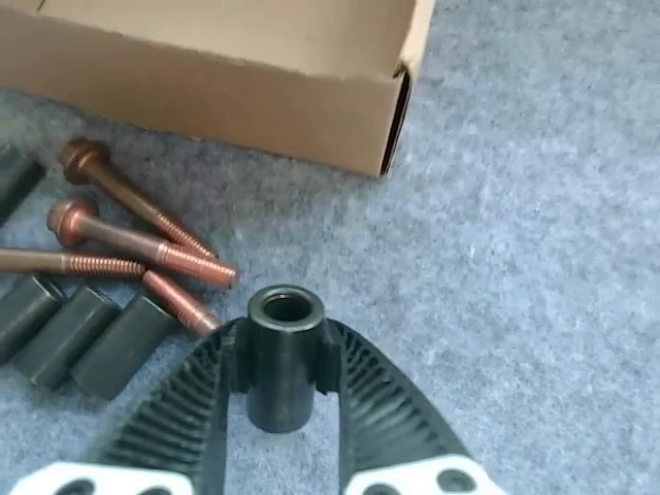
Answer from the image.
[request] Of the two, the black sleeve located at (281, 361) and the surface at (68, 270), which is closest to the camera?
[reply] black sleeve located at (281, 361)
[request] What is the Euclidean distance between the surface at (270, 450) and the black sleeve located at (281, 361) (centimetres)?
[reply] 5.9
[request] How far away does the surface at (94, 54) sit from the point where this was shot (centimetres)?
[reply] 15.3
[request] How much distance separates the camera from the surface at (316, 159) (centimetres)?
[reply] 18.3
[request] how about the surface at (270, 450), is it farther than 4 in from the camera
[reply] Yes
